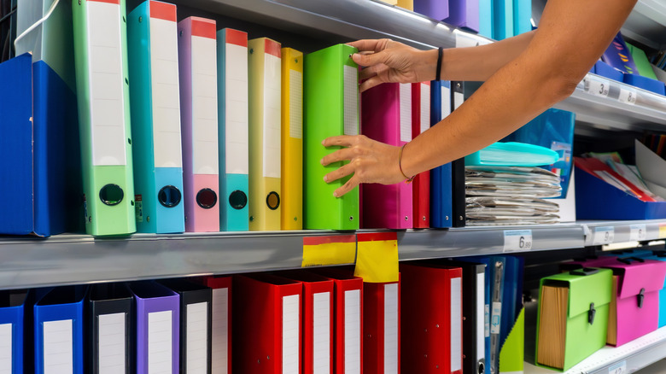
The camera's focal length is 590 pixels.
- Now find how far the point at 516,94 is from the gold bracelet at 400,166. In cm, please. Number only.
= 20.8
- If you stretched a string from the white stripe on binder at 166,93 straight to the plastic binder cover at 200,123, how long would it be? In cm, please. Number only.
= 6.6
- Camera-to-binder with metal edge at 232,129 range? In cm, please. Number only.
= 90.9
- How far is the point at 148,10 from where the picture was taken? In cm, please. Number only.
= 82.2
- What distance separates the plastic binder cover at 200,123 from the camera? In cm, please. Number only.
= 87.2
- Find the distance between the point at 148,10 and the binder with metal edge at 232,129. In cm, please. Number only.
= 20.5
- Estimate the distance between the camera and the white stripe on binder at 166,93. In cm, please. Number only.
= 83.5
